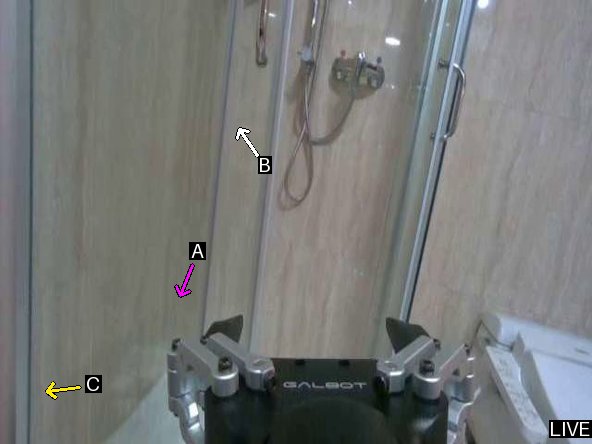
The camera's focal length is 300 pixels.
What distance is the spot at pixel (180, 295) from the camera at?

approximately 1.14 m

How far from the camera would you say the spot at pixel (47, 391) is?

approximately 0.66 m

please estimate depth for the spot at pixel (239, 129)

approximately 1.32 m

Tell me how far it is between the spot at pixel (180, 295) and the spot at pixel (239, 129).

approximately 0.57 m

